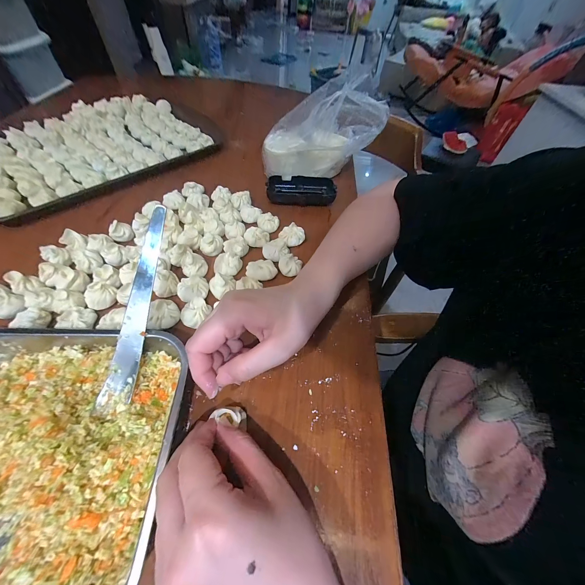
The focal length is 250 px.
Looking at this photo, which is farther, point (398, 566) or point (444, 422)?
point (444, 422)

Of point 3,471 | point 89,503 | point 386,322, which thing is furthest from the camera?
point 386,322

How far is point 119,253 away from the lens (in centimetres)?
30.4

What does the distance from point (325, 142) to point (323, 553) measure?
0.52 m

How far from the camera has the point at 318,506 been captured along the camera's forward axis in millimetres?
191

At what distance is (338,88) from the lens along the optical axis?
426mm

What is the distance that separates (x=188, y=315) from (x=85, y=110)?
1.827ft

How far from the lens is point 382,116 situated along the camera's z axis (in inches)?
16.20

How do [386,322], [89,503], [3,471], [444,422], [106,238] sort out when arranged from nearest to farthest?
[89,503] → [3,471] → [444,422] → [106,238] → [386,322]

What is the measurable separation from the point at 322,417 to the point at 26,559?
0.21 m

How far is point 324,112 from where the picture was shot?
0.44 metres

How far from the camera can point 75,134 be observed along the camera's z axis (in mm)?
456

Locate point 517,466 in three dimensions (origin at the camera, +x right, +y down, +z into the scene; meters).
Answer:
(0.190, 0.147, 0.208)

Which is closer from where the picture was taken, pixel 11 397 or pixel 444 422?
pixel 11 397

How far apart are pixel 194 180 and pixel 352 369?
15.76 inches

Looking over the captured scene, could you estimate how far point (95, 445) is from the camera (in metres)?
0.18

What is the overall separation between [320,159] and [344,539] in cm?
46.2

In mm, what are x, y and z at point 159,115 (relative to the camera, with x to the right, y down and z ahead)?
(-286, -380, 529)

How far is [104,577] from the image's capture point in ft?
0.51

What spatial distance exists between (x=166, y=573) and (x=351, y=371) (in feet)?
0.62

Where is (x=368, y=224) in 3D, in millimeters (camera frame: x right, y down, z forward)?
(88, -79, 285)

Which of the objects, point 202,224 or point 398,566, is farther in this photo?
point 202,224

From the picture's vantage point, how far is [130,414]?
203 mm
